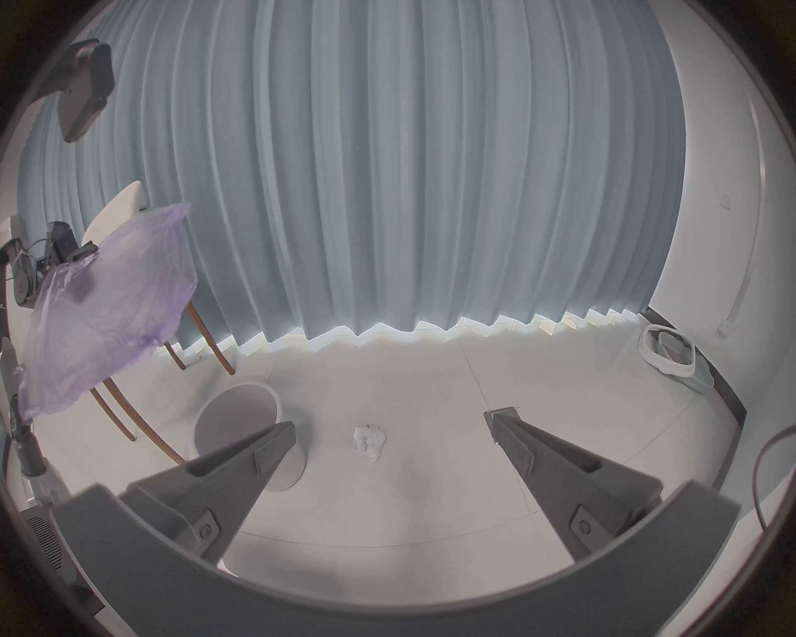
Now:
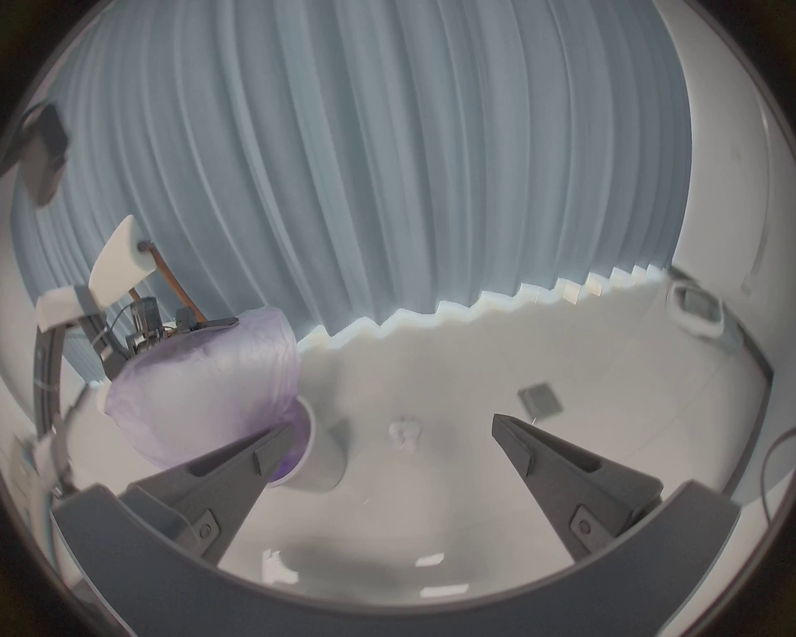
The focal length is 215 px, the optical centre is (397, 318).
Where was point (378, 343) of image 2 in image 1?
[354, 352]
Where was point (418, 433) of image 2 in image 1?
[382, 443]
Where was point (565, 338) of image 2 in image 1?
[537, 368]
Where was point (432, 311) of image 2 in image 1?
[410, 329]
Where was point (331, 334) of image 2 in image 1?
[309, 337]
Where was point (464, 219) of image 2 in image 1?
[452, 244]
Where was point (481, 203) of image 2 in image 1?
[471, 231]
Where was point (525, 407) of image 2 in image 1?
[491, 429]
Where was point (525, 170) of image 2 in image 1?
[516, 206]
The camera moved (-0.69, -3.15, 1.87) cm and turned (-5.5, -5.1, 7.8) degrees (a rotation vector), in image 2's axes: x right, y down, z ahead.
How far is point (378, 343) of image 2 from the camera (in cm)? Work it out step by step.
Same point in image 1: (354, 352)
Lens distortion: small
Corrected for the turn = (354, 352) rotated by (5.5, 5.1, -7.8) degrees = (377, 335)
Parallax in y = 335 − 343 = -8 px, too small to triangulate
Estimated depth ≈ 89.3 cm
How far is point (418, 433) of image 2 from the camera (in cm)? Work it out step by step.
Same point in image 1: (382, 443)
Lens distortion: too large to triangulate
Estimated depth ≈ 55.3 cm
